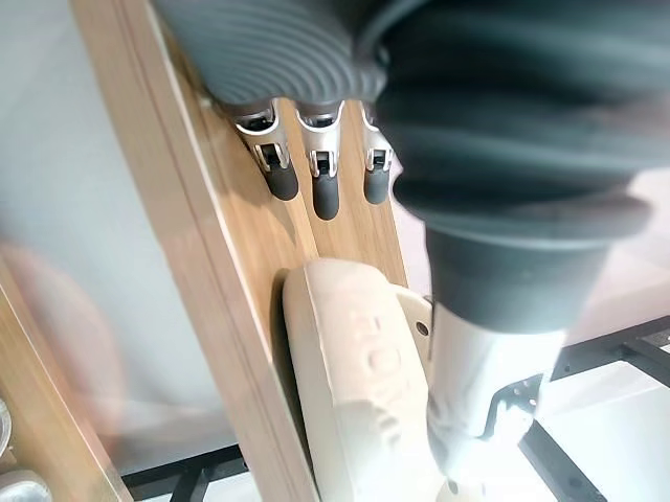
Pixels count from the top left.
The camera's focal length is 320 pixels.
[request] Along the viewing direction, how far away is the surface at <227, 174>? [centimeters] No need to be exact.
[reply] Around 9 cm
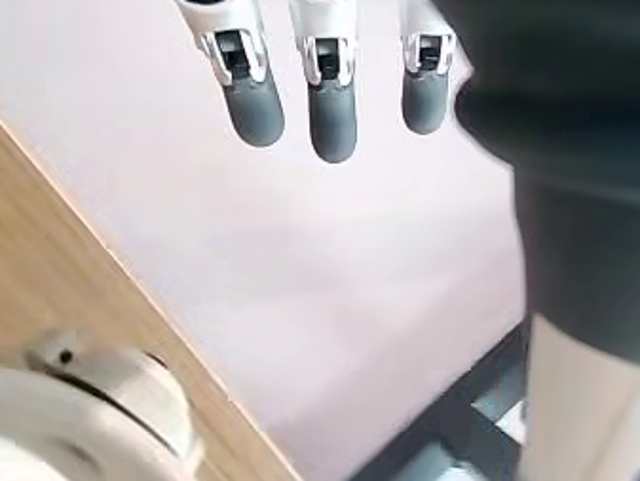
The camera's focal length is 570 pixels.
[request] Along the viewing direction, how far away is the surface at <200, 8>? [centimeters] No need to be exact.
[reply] Around 13 cm
